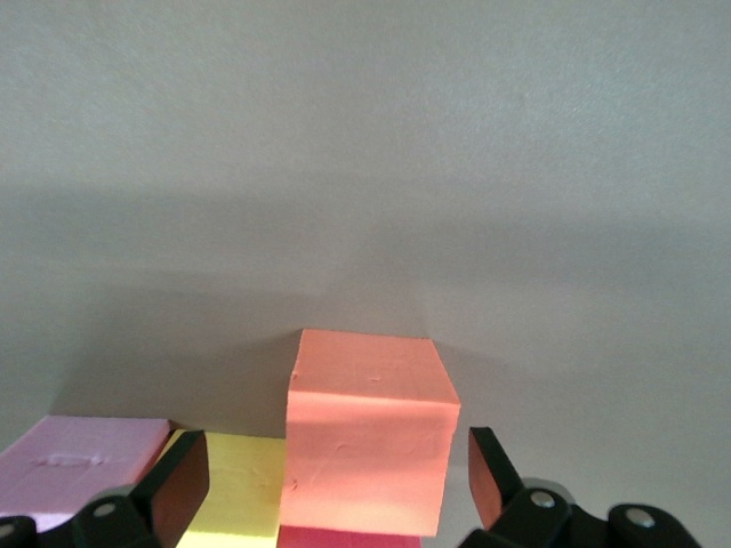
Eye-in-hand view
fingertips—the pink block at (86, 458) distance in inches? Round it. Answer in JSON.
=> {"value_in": 5}
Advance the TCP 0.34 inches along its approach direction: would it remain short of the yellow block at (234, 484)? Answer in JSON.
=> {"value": true}
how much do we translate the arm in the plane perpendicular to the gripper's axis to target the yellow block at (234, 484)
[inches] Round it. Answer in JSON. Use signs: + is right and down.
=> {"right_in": -2, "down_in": 1}
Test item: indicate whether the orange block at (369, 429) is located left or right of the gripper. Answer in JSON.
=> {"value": "right"}
